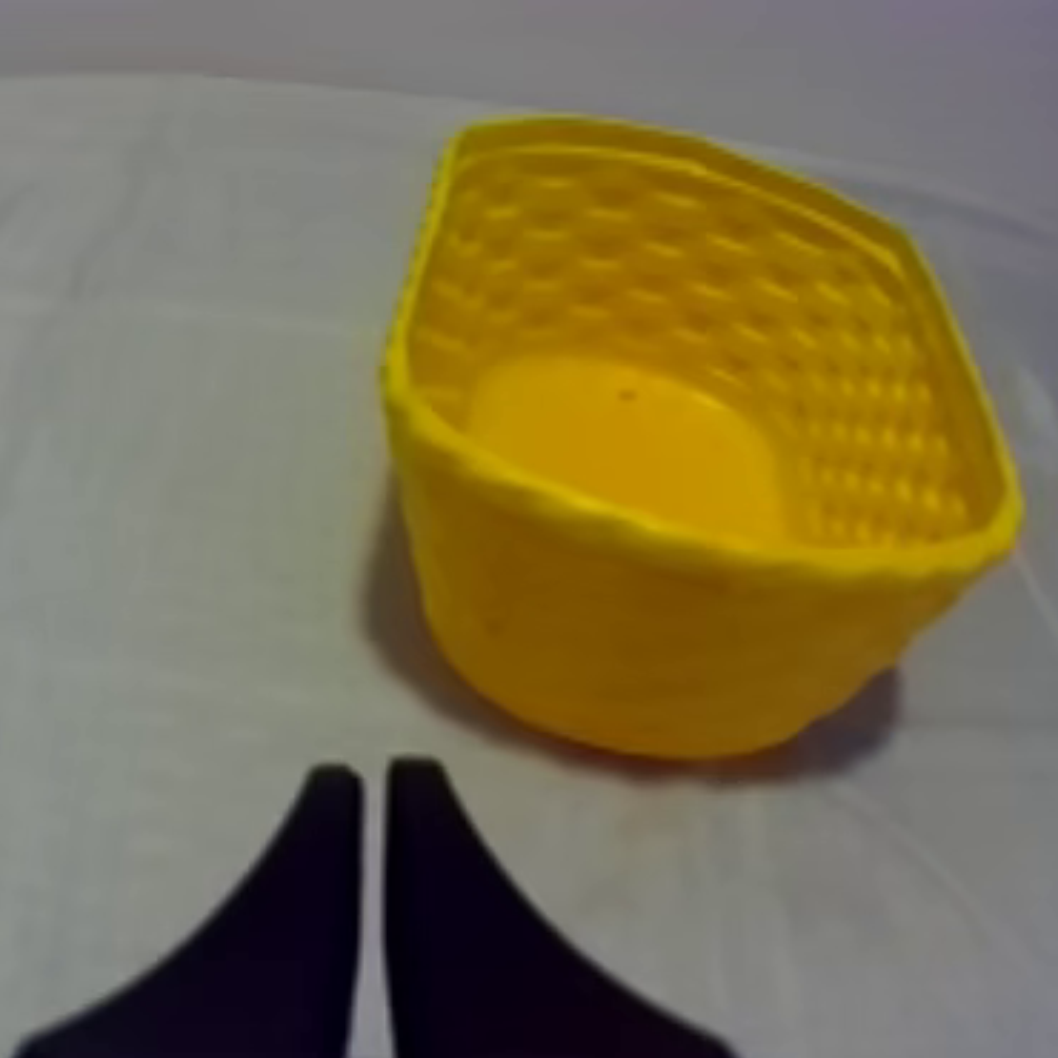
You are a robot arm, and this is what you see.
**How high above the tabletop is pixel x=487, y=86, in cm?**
1.7 centimeters.

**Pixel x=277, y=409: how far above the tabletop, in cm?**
0.0 centimeters.

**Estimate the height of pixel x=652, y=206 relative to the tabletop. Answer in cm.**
7.5 centimeters.

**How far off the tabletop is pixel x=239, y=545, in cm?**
0.0 centimeters.

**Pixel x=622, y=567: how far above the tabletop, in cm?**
9.1 centimeters.

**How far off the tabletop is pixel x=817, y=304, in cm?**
5.9 centimeters.

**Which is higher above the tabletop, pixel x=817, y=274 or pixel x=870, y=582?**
Pixel x=870, y=582.

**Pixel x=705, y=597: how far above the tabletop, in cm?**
8.7 centimeters.

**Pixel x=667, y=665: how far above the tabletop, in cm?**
5.6 centimeters.

